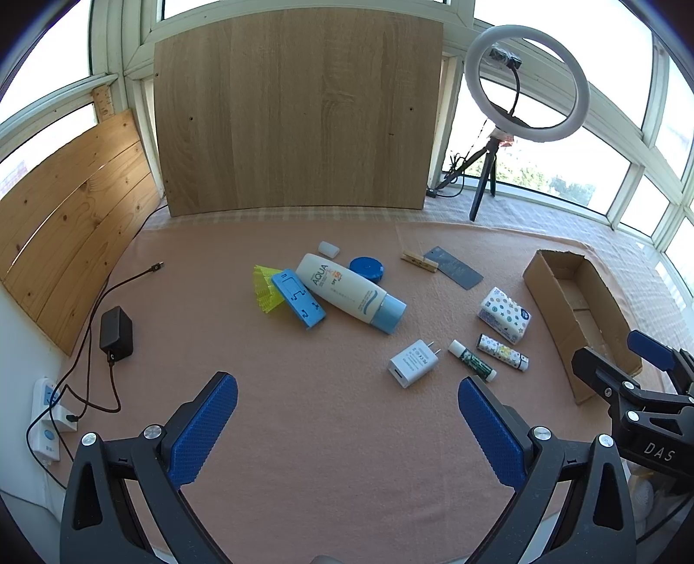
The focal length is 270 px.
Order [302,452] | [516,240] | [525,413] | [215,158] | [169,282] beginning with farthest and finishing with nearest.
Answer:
[516,240]
[215,158]
[169,282]
[525,413]
[302,452]

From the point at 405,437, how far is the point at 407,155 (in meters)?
0.465

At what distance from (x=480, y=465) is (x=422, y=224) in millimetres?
415

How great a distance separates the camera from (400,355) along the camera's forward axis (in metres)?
0.285

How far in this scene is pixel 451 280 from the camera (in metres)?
0.394

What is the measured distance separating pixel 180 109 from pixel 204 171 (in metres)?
0.148

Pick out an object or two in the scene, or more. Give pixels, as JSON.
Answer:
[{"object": "black adapter", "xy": [116, 333]}]

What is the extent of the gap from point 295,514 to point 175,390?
0.642 ft

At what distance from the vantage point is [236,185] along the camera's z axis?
46.2 cm

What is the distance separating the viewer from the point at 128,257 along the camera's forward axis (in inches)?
15.64

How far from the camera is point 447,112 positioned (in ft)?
1.451

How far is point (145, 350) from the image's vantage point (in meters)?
0.284

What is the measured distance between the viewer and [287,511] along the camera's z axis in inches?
7.49

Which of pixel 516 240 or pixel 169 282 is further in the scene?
pixel 516 240

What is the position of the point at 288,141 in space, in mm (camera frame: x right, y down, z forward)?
(-110, -281, 420)

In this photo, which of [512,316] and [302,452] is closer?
[302,452]

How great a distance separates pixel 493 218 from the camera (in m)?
0.540

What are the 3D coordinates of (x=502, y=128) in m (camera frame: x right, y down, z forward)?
(0.315, -0.344, 0.400)
